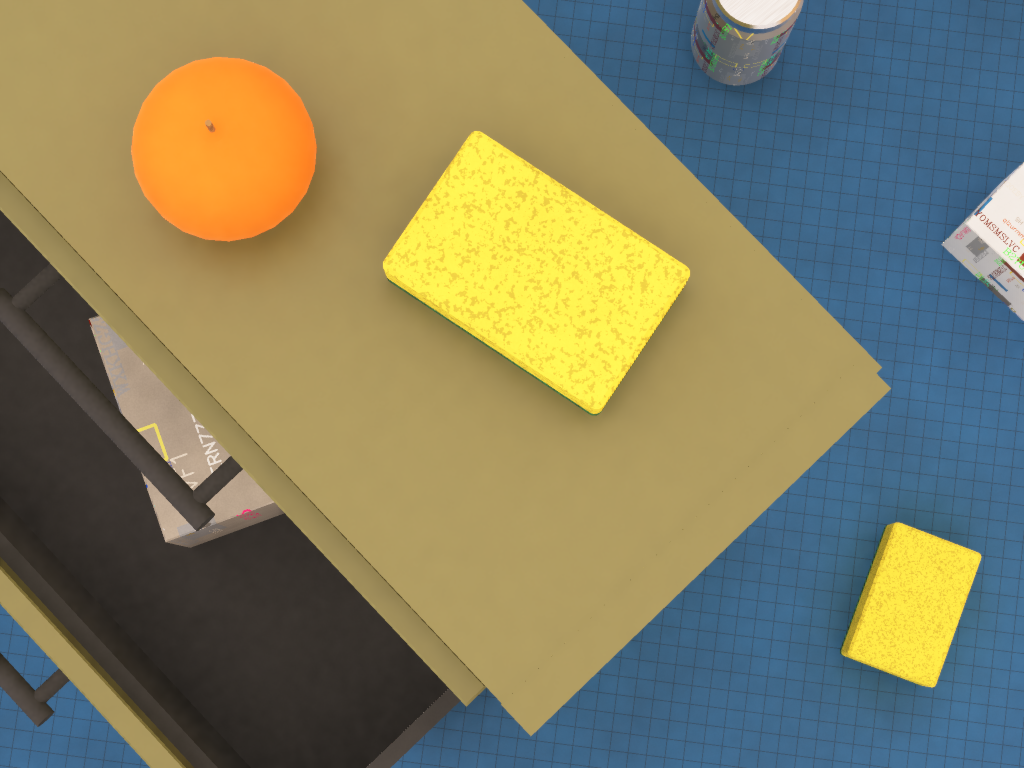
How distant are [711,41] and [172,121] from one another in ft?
2.298

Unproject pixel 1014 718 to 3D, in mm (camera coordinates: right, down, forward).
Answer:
(352, 234, 1438)

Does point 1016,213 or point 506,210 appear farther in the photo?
point 1016,213

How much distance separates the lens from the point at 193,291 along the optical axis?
0.837 m

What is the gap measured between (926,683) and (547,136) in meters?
0.691

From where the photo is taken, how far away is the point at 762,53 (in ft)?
4.609

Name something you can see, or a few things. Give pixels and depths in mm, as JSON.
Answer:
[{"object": "sponge", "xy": [535, 272], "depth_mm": 808}]

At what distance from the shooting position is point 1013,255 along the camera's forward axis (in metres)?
1.394

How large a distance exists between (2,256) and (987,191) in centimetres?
73.3

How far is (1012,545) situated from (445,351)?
0.737 m

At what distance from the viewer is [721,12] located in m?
1.355

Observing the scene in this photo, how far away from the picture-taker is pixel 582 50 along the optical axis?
4.899ft

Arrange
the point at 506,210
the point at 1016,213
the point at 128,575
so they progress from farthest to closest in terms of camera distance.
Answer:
the point at 1016,213 > the point at 128,575 > the point at 506,210

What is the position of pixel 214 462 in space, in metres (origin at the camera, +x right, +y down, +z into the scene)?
(-0.144, 0.038, 0.993)

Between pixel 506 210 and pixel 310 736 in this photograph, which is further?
pixel 310 736

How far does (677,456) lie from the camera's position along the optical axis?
82.9cm

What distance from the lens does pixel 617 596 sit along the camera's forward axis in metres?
0.822

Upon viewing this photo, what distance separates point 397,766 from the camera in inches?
56.47
